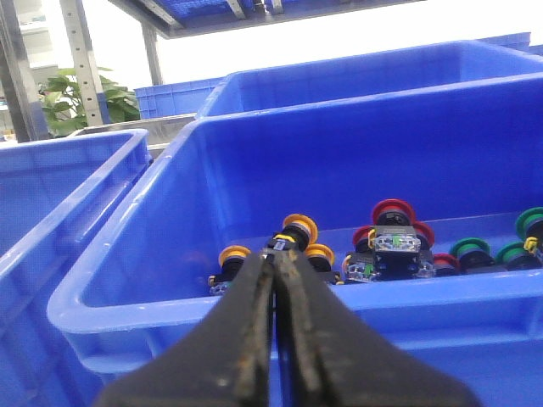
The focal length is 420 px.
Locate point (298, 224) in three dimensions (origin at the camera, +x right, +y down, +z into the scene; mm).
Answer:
(26, 38, 414)

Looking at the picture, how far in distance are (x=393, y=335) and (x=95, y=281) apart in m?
0.149

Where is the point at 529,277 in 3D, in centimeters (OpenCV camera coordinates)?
(10.3, 3.7, 16.9)

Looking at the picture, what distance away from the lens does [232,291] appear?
0.094m

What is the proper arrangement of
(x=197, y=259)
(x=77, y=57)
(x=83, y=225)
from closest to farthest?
(x=83, y=225) < (x=197, y=259) < (x=77, y=57)

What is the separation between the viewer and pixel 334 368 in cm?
6.0

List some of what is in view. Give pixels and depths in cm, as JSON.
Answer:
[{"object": "yellow-capped buttons", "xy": [301, 230], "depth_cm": 40.8}, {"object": "red-capped buttons", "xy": [392, 213], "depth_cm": 37.4}]

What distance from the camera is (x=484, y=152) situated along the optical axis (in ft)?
1.513

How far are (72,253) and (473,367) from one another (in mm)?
254

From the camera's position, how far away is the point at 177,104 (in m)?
1.399

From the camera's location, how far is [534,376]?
0.195 metres

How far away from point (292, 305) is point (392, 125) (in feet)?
1.301

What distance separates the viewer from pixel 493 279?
0.560ft

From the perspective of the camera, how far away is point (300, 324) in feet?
0.257

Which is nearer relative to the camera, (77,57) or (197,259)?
(197,259)

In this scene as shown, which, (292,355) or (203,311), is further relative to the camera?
(203,311)

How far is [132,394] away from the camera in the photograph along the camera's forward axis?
5.3 cm

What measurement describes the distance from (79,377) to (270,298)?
253mm
